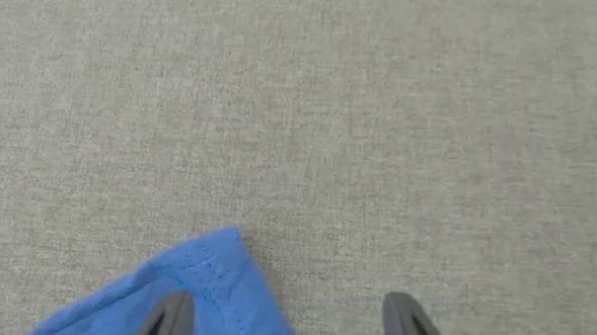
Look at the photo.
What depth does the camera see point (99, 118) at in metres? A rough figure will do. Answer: 0.19 m
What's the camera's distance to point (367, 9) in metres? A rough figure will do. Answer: 0.22 m
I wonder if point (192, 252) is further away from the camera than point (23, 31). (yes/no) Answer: no
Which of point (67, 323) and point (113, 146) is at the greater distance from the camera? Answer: point (113, 146)
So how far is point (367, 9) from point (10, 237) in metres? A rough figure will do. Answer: 0.16 m
